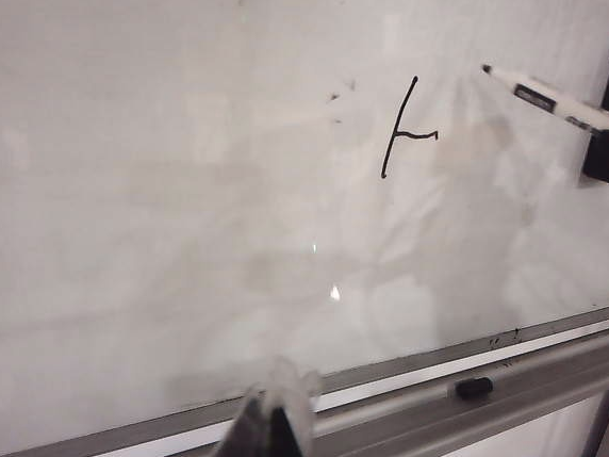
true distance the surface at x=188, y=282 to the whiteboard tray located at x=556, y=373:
41.3 centimetres
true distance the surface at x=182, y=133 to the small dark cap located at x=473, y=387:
36.9 centimetres
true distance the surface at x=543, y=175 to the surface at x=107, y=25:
37.7 centimetres
